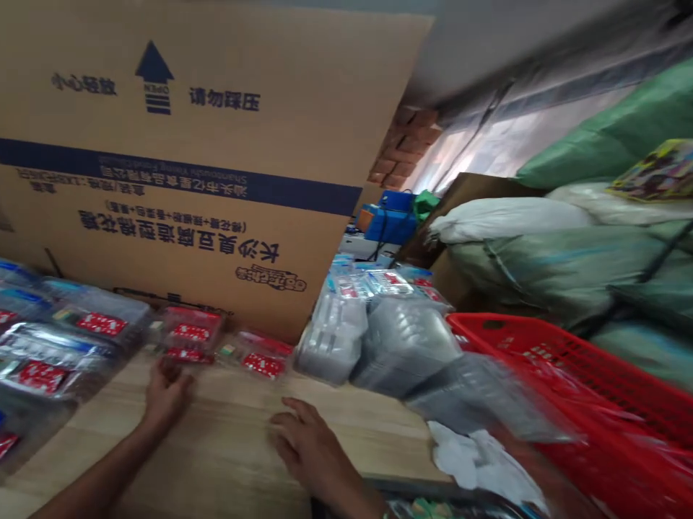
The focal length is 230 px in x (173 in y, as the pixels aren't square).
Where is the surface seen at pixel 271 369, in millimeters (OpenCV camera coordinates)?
(-142, 285, 421)

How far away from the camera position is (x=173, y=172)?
29.9 cm

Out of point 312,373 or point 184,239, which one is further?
point 312,373

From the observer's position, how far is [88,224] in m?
0.327

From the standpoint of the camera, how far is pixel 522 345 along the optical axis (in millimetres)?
907

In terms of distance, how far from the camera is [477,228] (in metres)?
1.259

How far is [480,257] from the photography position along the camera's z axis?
1.188 m

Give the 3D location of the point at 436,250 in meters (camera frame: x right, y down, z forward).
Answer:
(0.488, -0.066, 1.577)

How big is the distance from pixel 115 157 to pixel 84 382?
49.4 cm

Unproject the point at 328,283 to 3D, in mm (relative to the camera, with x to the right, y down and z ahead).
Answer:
(-55, 95, 697)

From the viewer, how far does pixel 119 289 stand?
1.417 ft

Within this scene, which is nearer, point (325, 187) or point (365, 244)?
point (325, 187)

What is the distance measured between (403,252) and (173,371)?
1.655 m

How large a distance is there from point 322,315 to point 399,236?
4.681 ft

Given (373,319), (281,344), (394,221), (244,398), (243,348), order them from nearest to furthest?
1. (244,398)
2. (243,348)
3. (281,344)
4. (373,319)
5. (394,221)

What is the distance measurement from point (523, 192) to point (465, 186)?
0.747 feet

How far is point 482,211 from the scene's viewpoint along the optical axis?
1.280m

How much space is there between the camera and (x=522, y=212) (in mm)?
1206

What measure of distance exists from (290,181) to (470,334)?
608mm

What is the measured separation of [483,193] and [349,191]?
1256mm

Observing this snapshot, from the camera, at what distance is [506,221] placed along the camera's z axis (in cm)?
121.6

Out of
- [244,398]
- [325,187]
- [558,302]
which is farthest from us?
[558,302]

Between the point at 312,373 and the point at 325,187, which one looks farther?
the point at 312,373
